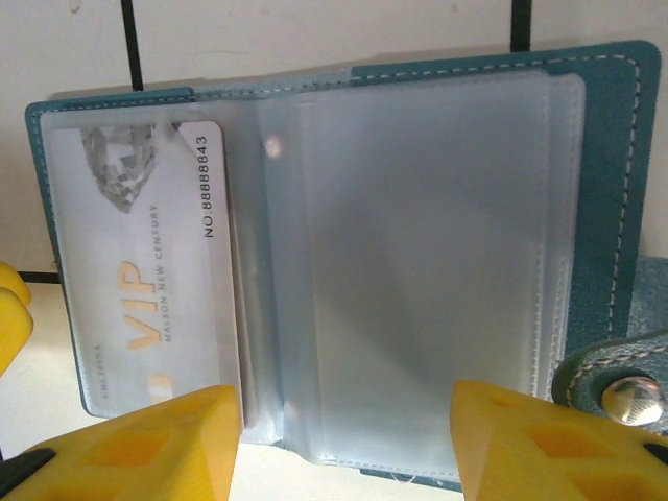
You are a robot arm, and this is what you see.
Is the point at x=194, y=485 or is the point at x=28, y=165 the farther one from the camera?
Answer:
point at x=28, y=165
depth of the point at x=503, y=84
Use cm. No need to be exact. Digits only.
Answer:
8
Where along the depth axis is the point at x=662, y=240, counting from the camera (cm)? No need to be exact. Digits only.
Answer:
9
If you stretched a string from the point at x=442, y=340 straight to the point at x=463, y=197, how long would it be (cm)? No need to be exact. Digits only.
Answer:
3
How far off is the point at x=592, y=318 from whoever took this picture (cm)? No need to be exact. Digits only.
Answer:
9
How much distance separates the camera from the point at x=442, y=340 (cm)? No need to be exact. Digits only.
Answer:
10
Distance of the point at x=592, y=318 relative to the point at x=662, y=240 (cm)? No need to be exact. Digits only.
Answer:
2
